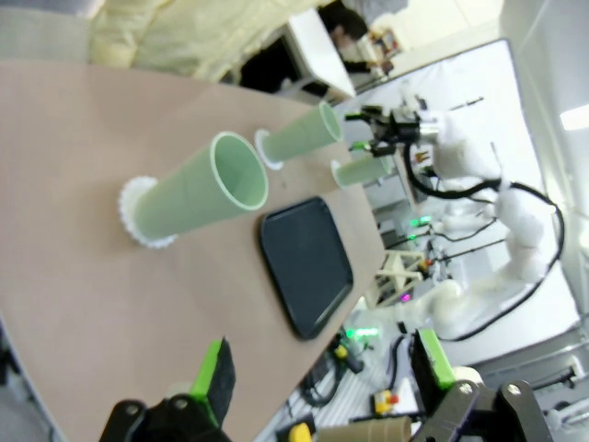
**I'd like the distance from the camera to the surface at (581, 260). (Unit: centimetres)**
296.5 cm.

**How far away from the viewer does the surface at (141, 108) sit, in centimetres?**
44.9 cm.

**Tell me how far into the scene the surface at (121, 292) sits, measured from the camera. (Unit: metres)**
0.347 m.

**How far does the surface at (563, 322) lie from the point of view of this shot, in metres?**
2.562 m.

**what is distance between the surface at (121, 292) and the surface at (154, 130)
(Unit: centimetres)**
24.8 cm.

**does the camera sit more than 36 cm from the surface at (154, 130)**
Yes.

